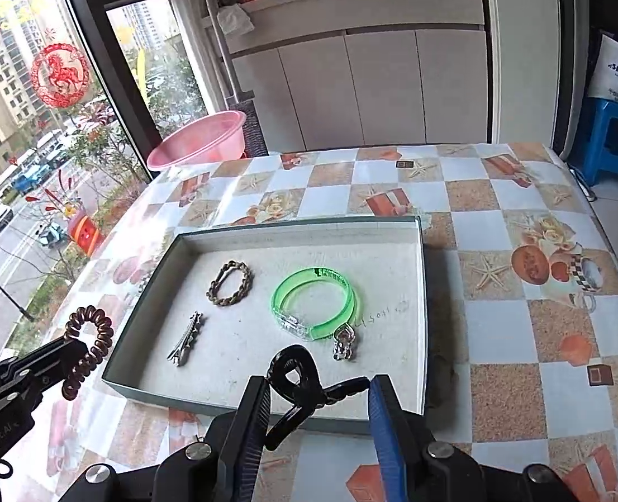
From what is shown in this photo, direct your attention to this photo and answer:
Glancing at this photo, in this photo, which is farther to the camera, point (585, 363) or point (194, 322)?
point (194, 322)

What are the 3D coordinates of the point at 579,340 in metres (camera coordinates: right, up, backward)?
(0.234, -0.068, -0.222)

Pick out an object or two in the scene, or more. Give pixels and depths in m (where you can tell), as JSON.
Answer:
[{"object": "green bangle", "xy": [315, 304]}, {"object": "black hair clip", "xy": [296, 388], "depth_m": 0.112}, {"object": "bench", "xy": [522, 265], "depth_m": 0.298}]

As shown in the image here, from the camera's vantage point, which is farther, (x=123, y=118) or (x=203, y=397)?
(x=123, y=118)

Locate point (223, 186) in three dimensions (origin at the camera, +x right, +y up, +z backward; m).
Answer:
(-0.140, 0.109, -0.551)

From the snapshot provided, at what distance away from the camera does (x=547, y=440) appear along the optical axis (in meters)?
0.18

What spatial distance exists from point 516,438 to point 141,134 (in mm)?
1396

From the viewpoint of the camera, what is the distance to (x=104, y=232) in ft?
3.51

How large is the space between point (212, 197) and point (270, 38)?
1.11 m

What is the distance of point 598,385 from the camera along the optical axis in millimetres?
189

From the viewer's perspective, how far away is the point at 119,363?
29.6 centimetres

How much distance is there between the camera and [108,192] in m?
1.09

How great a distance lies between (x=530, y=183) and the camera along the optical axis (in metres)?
0.39

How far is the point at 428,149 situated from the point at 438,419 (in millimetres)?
408

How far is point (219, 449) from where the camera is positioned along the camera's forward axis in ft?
0.23

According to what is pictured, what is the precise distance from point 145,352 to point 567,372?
40.5cm

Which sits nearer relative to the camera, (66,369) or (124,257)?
(66,369)

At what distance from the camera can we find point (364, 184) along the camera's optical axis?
0.46 metres
